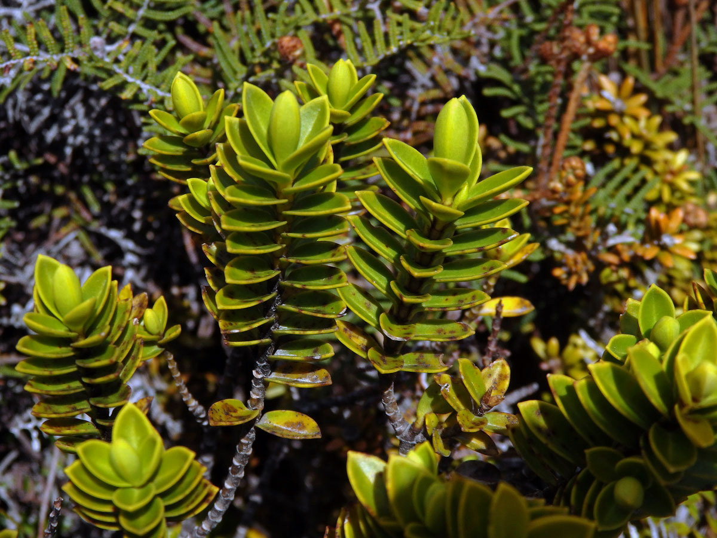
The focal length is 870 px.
From the look of it, the green leaf at column 258, row 116 is 189 millimeters from the camera.
A string stretched from the branch at column 185, row 391 to point column 116, row 359 would measure 37 millimeters.
Of the branch at column 185, row 391 and the leaf bud at column 284, row 126, the camera is farther from the branch.
Point column 123, row 444 is at a depth of 179 millimeters.
From where the picture was taken, the rosette of leaves at column 272, row 238 is about 197 millimeters away.
Along the camera's viewing axis, point column 58, row 406 is 204 millimeters out.
The distance from the camera to point column 116, row 359 is 197 millimeters.
The depth at point column 457, row 243 is 195 millimeters.
